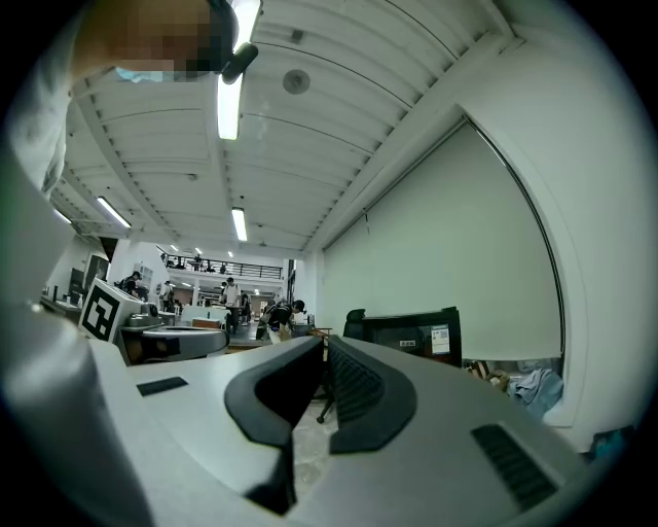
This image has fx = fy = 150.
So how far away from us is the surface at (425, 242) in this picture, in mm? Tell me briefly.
The camera sees the surface at (425, 242) at a depth of 1361mm.
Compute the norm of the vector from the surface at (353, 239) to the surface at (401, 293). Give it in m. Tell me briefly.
As the crow flies, the surface at (353, 239) to the surface at (401, 293) is 1.32m.
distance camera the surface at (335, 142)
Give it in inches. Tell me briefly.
Seen from the camera, the surface at (335, 142) lies at a depth of 63in.
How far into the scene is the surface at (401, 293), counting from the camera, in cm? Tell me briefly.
The distance from the camera to the surface at (401, 293) is 157cm.
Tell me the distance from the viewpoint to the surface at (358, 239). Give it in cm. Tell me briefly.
The surface at (358, 239) has a depth from the camera of 247cm.
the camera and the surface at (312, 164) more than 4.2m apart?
No.
